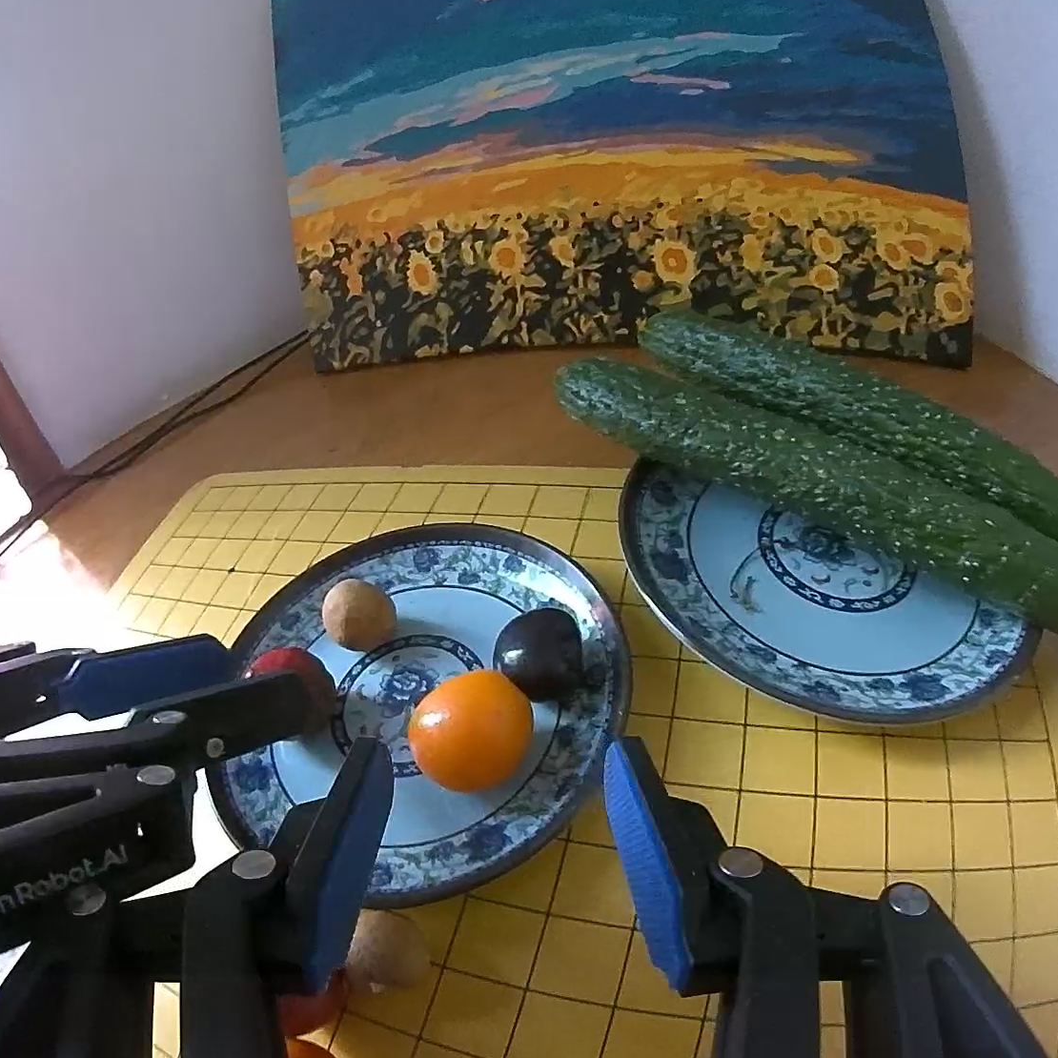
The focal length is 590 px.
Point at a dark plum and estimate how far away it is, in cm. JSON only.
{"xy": [540, 650], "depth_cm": 17.1}
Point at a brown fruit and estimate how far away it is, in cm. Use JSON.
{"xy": [356, 610], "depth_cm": 19.7}
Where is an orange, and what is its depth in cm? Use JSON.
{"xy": [469, 731], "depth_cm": 14.9}
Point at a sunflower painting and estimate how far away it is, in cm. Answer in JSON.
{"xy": [617, 161], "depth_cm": 29.1}
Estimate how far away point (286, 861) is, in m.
0.076
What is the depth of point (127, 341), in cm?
41.8
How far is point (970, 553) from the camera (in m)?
0.140
